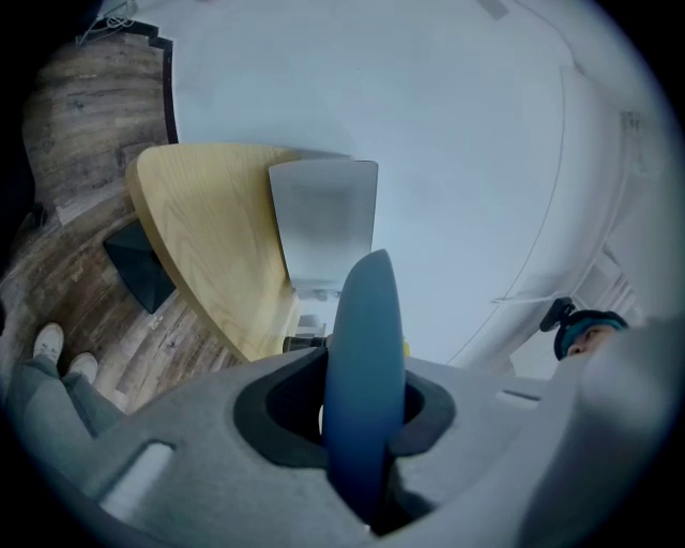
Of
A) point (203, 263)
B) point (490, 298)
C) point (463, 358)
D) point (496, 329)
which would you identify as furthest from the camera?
point (463, 358)

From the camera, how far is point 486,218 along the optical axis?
2.226 ft

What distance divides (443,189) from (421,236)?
242mm

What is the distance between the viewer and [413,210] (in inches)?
26.75

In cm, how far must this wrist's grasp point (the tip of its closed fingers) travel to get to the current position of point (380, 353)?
3.5

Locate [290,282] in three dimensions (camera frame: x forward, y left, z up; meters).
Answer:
(0.543, 0.204, -0.033)

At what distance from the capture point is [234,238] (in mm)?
250

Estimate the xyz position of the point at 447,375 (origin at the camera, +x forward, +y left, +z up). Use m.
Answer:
(0.066, -0.050, -0.052)

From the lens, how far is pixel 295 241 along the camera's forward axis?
1.365ft

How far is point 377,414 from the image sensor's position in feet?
0.201

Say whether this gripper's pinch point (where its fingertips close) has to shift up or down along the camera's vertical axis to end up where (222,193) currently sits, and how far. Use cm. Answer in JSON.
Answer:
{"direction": "up", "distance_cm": 18.0}

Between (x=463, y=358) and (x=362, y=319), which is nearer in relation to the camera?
(x=362, y=319)

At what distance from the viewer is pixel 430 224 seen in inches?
28.21

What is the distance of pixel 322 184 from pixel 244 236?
19.6cm

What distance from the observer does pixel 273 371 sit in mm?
71

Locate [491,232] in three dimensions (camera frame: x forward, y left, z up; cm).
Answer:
(72.4, -80.3, 22.4)

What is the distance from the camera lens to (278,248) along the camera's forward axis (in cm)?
44.5

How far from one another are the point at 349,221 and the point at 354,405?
1.194 feet

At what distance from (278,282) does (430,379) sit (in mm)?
455

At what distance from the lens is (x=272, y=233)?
400mm

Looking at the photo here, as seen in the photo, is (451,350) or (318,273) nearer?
(318,273)

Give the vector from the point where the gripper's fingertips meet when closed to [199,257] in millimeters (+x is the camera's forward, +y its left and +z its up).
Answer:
(65, 213, 74)

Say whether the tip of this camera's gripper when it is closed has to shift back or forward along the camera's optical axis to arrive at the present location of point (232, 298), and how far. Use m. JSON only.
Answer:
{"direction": "forward", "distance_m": 0.138}

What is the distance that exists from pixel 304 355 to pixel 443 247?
0.900 m

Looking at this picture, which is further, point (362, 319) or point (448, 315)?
point (448, 315)

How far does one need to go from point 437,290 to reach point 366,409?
3.545 feet

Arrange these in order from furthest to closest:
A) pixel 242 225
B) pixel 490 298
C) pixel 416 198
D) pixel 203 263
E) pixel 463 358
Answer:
1. pixel 463 358
2. pixel 490 298
3. pixel 416 198
4. pixel 242 225
5. pixel 203 263
